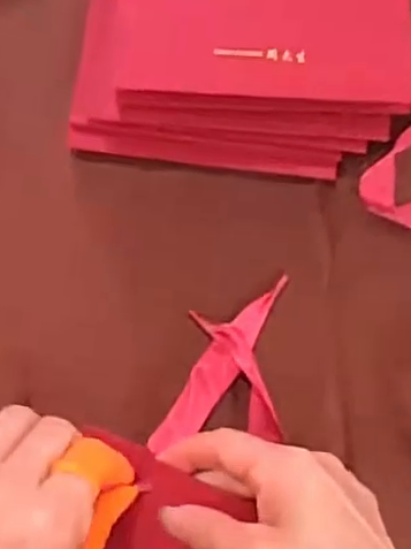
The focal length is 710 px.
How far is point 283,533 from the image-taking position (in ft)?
0.90

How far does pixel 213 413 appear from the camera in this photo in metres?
0.36

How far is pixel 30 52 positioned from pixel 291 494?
0.27 metres

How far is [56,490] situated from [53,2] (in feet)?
0.86

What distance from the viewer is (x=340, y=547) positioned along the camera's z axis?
268 millimetres

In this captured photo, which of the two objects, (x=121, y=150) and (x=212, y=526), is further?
(x=121, y=150)

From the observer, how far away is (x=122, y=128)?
0.35 m

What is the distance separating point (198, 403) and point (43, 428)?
87 millimetres

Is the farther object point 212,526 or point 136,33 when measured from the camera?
point 136,33

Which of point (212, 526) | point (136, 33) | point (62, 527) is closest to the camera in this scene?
point (62, 527)

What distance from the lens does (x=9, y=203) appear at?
375mm

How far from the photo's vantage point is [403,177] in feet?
1.24

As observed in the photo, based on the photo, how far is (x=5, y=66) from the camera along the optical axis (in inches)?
15.04

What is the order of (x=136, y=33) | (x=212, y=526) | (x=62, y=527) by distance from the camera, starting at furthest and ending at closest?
(x=136, y=33) > (x=212, y=526) > (x=62, y=527)

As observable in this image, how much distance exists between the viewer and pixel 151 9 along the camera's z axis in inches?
13.63

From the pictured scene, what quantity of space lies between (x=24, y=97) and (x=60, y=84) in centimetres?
2.1

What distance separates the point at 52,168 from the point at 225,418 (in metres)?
0.16

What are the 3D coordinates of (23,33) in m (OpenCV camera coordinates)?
(-0.100, -0.132, 0.385)

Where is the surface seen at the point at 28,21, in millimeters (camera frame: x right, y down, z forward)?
(-97, -139, 386)

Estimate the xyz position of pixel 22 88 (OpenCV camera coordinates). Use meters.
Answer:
(-0.100, -0.101, 0.382)

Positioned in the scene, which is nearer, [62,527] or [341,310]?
[62,527]

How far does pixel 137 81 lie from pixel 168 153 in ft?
0.13

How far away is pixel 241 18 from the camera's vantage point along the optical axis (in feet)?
1.15
